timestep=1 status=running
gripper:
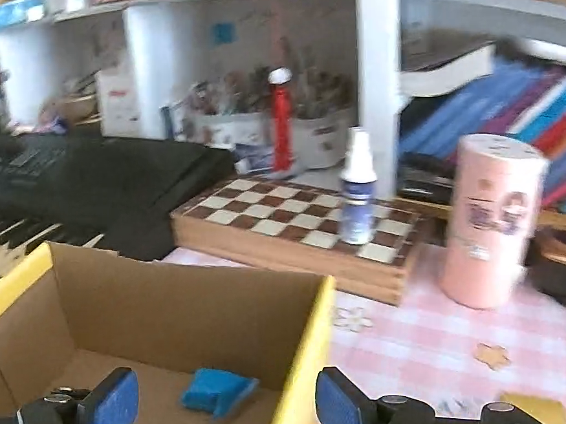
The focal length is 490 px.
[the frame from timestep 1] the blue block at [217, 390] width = 4.3 cm
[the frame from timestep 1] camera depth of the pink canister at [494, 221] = 39.5 cm
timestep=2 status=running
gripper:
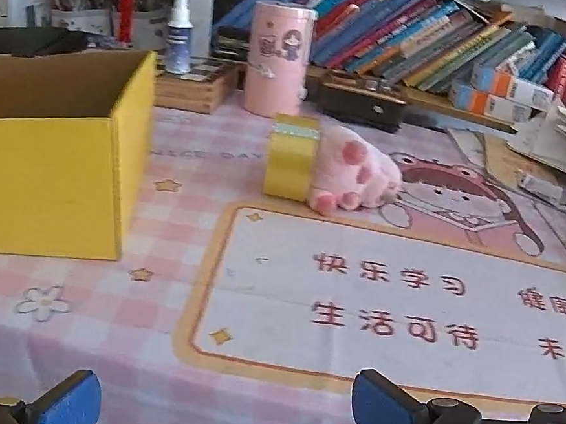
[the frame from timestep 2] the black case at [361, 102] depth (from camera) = 65.6 cm
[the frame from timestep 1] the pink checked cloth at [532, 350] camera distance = 38.1 cm
